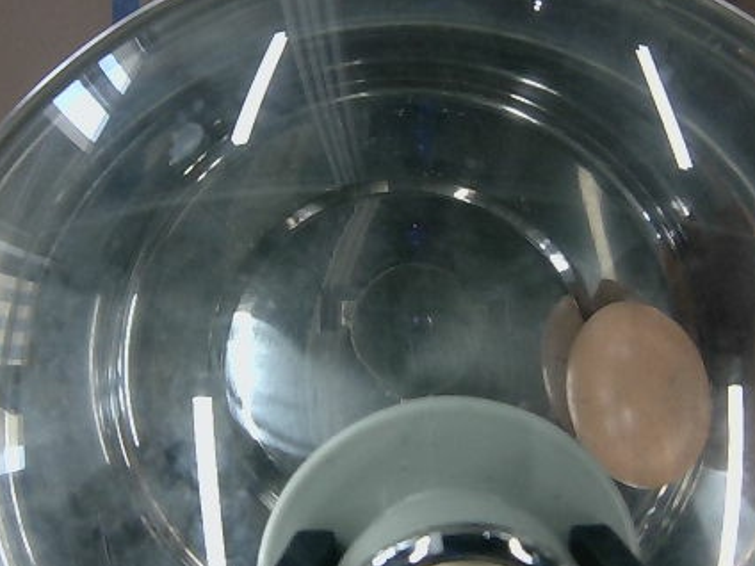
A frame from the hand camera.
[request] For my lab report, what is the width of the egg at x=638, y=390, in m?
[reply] Probably around 0.042 m.
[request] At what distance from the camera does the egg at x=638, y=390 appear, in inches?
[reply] About 9.7 in.
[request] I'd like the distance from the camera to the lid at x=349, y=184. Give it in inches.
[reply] The camera is 9.8 in from the lid at x=349, y=184.
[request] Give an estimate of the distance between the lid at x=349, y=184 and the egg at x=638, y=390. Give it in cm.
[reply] Estimated: 10.6 cm.
